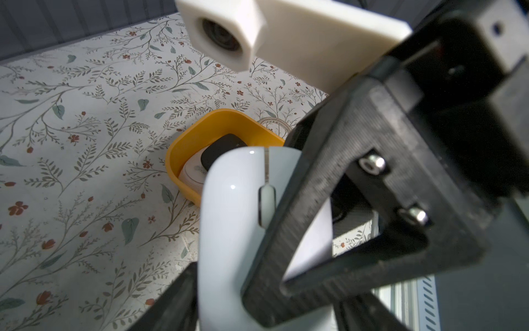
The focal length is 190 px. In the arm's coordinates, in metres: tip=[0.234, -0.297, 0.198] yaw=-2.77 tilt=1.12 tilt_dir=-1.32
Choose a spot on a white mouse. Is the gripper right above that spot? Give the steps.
White mouse: pixel (232, 232)
Going straight down, the gripper lands at: (264, 269)
Gap right in the picture ≈ -0.020 m
Gap up in the picture ≈ 0.008 m
Picture right, in the arm's axes = (cos(yaw), sin(yaw)) = (cos(-2.77), sin(-2.77)) = (-0.932, -0.363)
Picture up, in the arm's axes = (-sin(yaw), cos(yaw)) = (0.363, -0.932)
Move = gap right × picture right + gap up × picture up = -0.020 × (-0.932, -0.363) + 0.008 × (0.363, -0.932) = (0.022, 0.000) m
Target = tip + move = (0.234, -0.297) + (0.022, 0.000) = (0.256, -0.297) m
Distance to move = √(0.022² + 0.000²) = 0.022 m
Lined up (within 0.02 m)? 0.022 ≥ 0.02, so no
